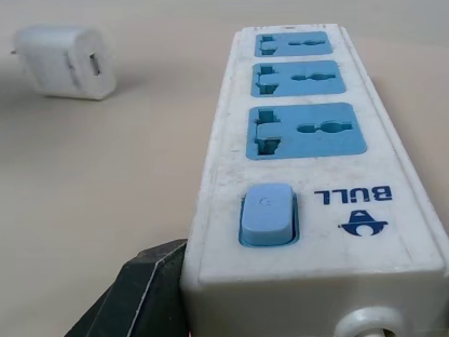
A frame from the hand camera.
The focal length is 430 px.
**Question:** What would you say the width of the blue switch at x=268, y=216 is?
**Answer:** 11 mm.

**Question:** Camera distance of the white charger at x=66, y=59?
**Answer:** 222 mm.

